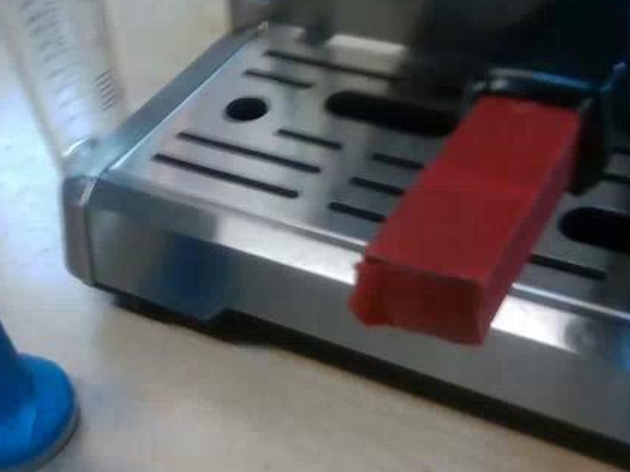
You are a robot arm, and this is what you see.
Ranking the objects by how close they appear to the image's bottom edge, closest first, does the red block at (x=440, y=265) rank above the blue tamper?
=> No.
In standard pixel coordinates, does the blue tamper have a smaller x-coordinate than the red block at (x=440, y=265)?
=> Yes.
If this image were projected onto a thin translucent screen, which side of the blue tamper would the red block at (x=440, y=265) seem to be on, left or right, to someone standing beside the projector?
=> Right.
